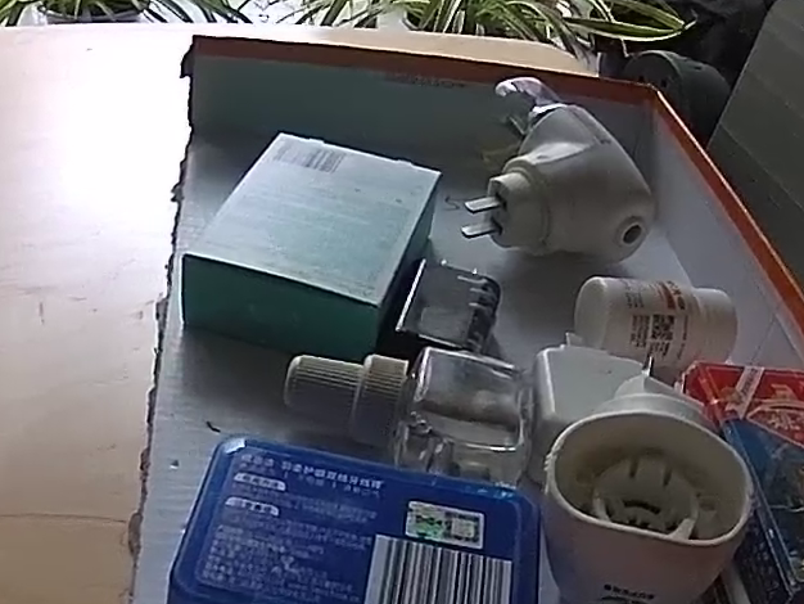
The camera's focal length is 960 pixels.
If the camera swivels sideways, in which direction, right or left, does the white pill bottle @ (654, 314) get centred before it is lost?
right

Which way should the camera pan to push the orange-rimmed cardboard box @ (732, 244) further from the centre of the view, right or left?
left

